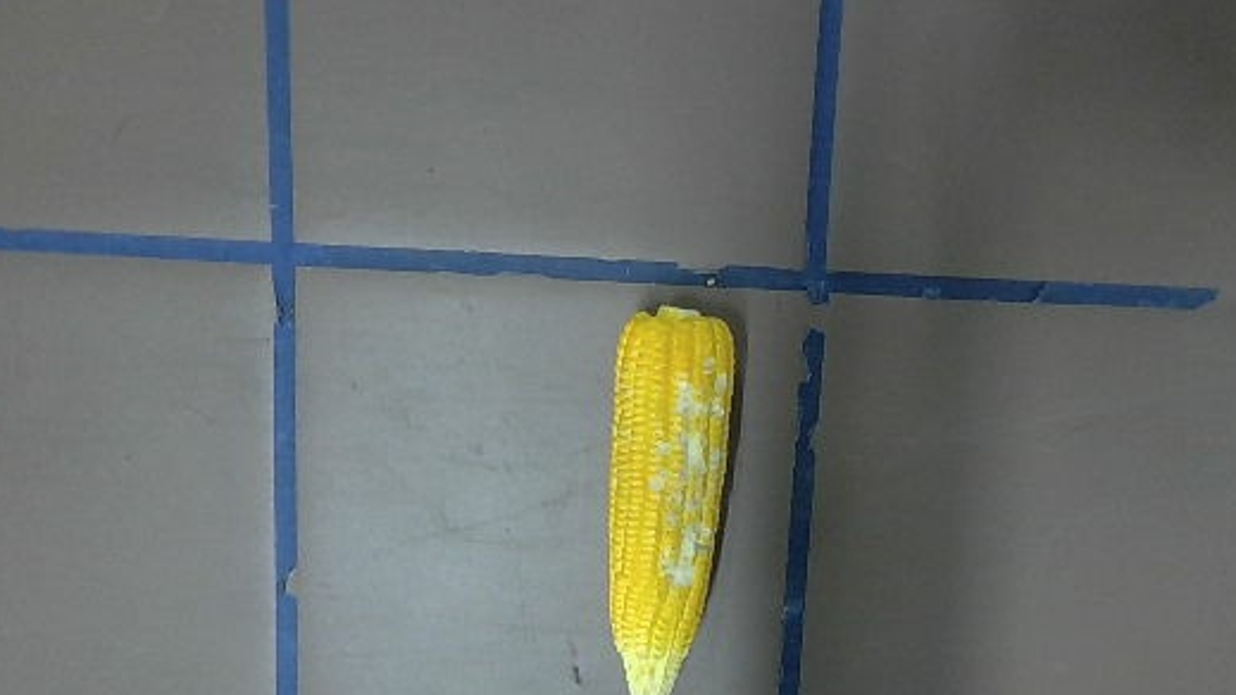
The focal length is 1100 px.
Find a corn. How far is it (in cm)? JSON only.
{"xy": [675, 379], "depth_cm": 46.1}
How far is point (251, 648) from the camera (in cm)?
52.6
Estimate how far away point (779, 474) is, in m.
0.518
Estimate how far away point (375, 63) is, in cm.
47.9
